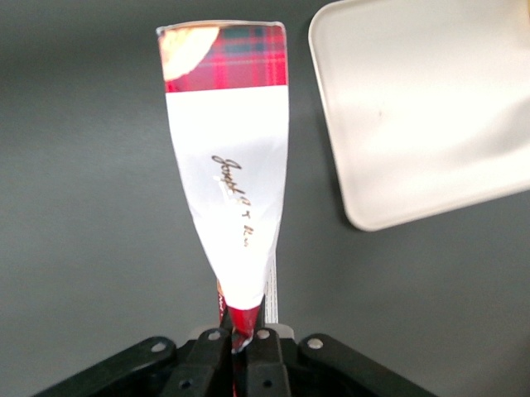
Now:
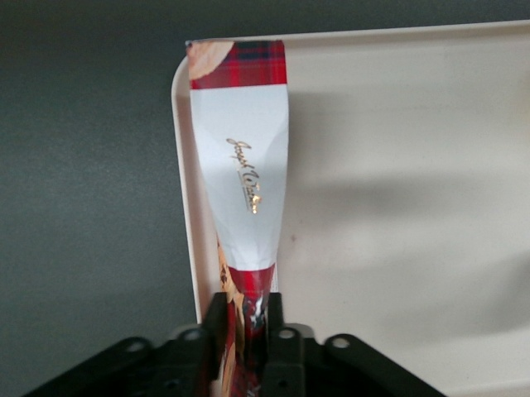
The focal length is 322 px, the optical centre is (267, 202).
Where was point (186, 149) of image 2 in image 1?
[318, 68]
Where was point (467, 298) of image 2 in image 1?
[485, 132]
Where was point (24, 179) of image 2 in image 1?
hidden
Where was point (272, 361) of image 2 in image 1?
on the gripper
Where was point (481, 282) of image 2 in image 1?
[492, 121]
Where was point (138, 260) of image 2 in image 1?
[300, 136]
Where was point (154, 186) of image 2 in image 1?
[302, 93]
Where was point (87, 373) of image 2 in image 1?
on the gripper
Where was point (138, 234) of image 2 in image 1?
[298, 121]
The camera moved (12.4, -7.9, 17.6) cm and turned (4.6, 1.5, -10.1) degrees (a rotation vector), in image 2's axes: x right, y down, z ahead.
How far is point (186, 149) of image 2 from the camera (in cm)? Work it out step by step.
In image 1: (318, 68)
Lens distortion: small
With the camera's turn undone = (318, 68) rotated by (-4.6, -1.5, 10.1) degrees = (328, 108)
Parallax in x = 328 - 186 = 142 px
Pixels from centre = 328 - 267 = 61 px
Depth = (focal length * move right - pixels from centre * move ahead) / parallax = (322 * 12.4 - 61 * 17.6) / 142 = (3992.8 - 1073.6) / 142 = 2919.2 / 142 = 20.6 cm
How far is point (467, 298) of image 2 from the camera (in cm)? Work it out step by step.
In image 1: (485, 132)
Lens distortion: small
With the camera's turn undone = (485, 132) rotated by (-4.6, -1.5, 10.1) degrees = (477, 197)
Parallax in y = 197 - 298 = -101 px
Pixels from centre = 197 - 202 = -5 px
Depth = (focal length * move down - pixels from centre * move ahead) / parallax = (322 * (-7.9) - (-5) * 17.6) / (-101) = (-2543.8 - (-88)) / (-101) = -2455.8 / (-101) = 24.3 cm
